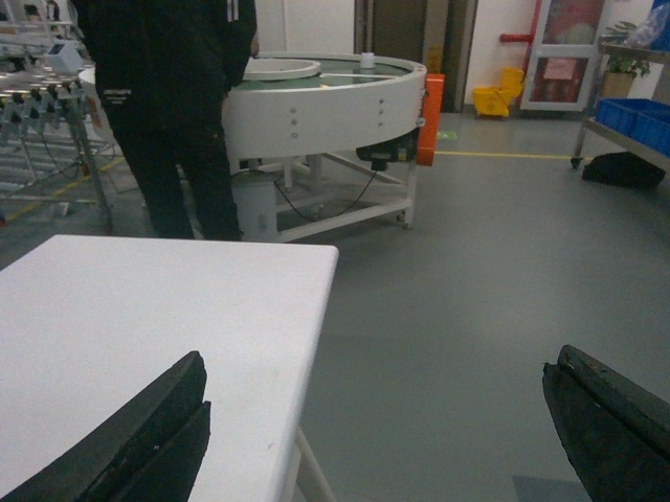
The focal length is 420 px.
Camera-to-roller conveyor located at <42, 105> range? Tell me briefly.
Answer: Close to 74.4 inches.
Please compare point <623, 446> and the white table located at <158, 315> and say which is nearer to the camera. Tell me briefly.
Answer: Point <623, 446> is nearer.
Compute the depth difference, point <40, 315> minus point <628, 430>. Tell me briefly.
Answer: About 17.8 inches further away.
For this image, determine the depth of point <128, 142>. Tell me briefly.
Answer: Its depth is about 52.7 inches.
